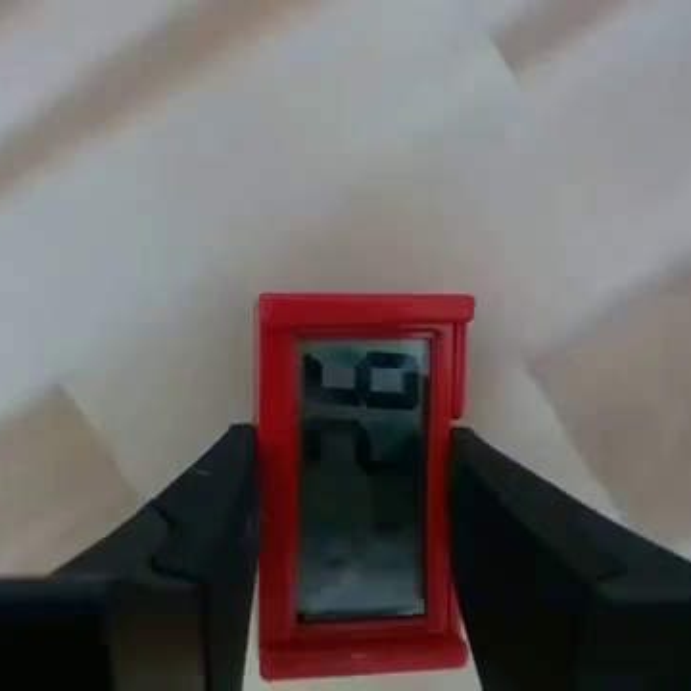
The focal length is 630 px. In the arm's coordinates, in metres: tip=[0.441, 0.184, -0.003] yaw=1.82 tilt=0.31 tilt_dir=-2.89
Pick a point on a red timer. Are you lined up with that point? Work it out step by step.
Red timer: pixel (359, 371)
Where the gripper would land: (350, 456)
Error right in the picture ≈ 0.001 m
Error up in the picture ≈ 0.015 m
Picture right, in the arm's axes = (cos(yaw), sin(yaw)) = (cos(1.82), sin(1.82)) = (-0.247, 0.969)
Picture up, in the arm's axes = (-sin(yaw), cos(yaw)) = (-0.969, -0.247)
Move = error right × picture right + error up × picture up = 0.001 × (-0.247, 0.969) + 0.015 × (-0.969, -0.247) = (-0.015, -0.003) m
Target = tip + move = (0.441, 0.184) + (-0.015, -0.003) = (0.426, 0.181) m
Distance to move = √((-0.015)² + (-0.003)²) = 0.015 m
Lined up (within 0.02 m)? 0.015 < 0.02, so yes
